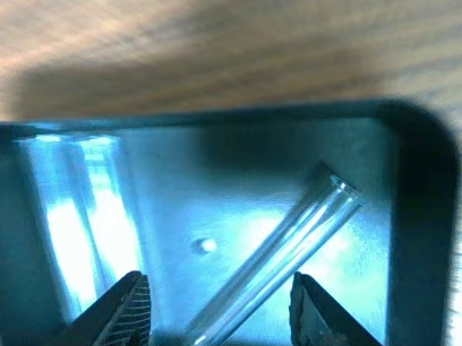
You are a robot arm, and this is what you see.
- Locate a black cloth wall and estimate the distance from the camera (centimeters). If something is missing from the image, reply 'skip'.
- skip
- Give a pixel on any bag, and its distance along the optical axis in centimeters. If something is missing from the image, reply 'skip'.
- skip
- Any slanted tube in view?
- Yes.
